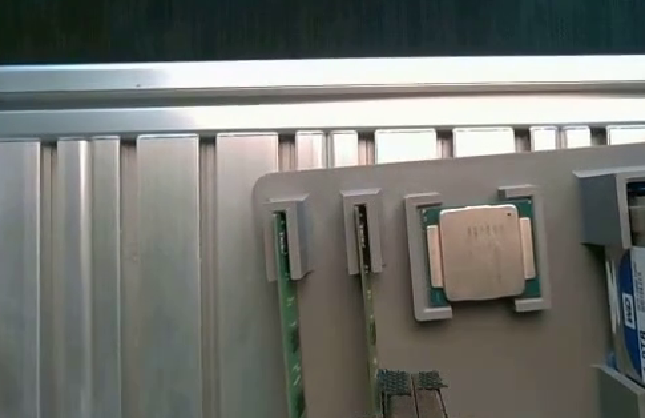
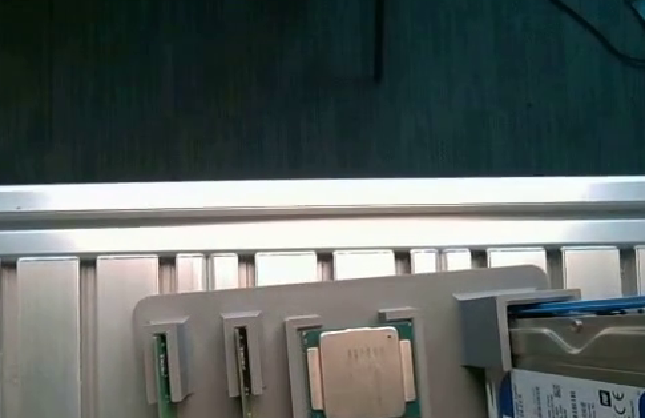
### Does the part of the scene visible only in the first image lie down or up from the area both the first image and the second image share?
Down.

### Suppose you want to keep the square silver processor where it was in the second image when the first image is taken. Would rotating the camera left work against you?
Yes.

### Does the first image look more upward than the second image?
No.

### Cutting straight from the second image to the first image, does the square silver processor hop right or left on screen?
Right.

